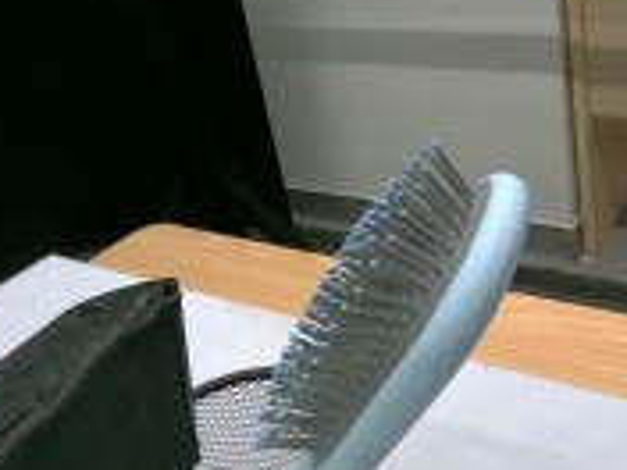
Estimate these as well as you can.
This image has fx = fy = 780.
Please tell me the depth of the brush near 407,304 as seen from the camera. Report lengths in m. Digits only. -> 0.20
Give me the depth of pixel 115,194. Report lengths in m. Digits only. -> 1.69
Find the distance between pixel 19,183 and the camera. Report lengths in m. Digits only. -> 1.55
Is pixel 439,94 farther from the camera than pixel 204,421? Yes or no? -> yes
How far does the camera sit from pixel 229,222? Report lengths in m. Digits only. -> 1.71
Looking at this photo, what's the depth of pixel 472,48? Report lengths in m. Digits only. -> 1.47
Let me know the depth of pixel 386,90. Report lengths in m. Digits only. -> 1.64
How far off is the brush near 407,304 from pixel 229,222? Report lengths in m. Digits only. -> 1.53
